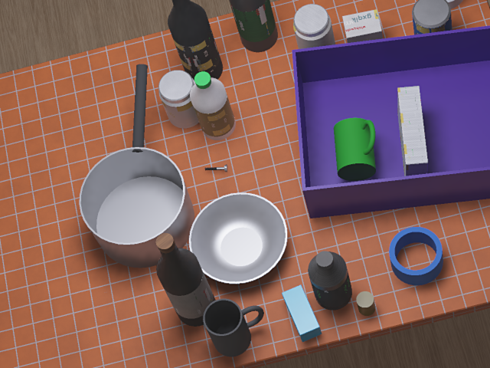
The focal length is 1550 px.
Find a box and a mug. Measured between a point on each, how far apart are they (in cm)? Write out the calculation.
Box: at (362, 27), depth ≈ 299.7 cm
Mug: at (354, 149), depth ≈ 288.9 cm
Difference across the image ≈ 23.9 cm
Depth difference = 299.7 - 288.9 = 10.8 cm
Straight-line distance = √(difference across the image² + depth difference²) = √(23.9² + 10.8²) = 26.2 cm
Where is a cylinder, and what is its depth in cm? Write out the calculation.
Location: (365, 303)
Opposite edges: (363, 291), (369, 315)
Span in the image = √((369 - 363)² + (315 - 291)²) = 25 px
Real span ≈ 4.6 cm
Distance = focal length · real span / span in the image = 1550 · 4.6 / 25 = 285.2 cm
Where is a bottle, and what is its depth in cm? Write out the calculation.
Location: (183, 280)
Opposite edges: (163, 288), (201, 269)
Span in the image = √((201 - 163)² + (288 - 269)²) = 42 px
Real span ≈ 7.4 cm
Distance = focal length · real span / span in the image = 1550 · 7.4 / 42 = 273.1 cm
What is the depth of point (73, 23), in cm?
425.8
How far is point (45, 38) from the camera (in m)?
4.249
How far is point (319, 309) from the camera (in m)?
2.840
